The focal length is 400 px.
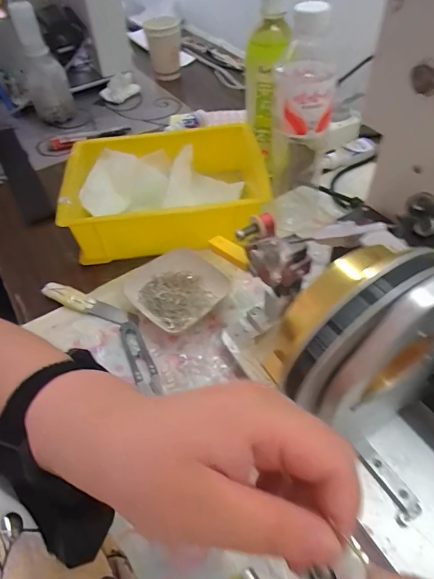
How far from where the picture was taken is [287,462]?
5.87 inches

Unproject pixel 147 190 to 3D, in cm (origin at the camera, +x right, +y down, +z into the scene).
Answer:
(-9.9, -14.0, 56.8)

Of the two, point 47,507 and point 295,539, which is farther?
point 47,507

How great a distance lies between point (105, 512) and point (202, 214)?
30.8 centimetres

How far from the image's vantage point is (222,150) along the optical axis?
0.567m

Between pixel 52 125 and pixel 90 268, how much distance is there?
1.254 feet

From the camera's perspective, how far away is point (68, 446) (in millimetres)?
198

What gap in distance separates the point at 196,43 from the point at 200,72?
7.0 cm

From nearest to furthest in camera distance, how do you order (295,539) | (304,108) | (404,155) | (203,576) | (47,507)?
(295,539)
(47,507)
(203,576)
(404,155)
(304,108)

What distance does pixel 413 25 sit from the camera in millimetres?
248

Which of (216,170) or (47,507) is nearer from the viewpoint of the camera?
(47,507)

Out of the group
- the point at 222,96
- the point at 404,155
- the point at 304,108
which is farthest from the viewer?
the point at 222,96

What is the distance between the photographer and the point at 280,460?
15.0 cm

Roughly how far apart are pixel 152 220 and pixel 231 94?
43.6cm

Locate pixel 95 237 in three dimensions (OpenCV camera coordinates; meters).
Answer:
(-0.139, -0.060, 0.461)

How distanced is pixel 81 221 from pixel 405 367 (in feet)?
1.148

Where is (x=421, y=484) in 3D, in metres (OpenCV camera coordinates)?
(0.154, 0.147, 0.301)

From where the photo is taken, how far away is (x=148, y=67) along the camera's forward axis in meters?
0.829

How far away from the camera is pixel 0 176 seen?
2.080 feet

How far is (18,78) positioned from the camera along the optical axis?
74.7 centimetres

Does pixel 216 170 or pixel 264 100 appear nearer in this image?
pixel 264 100

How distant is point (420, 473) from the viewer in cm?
30.5

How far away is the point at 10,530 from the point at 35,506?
0.066ft
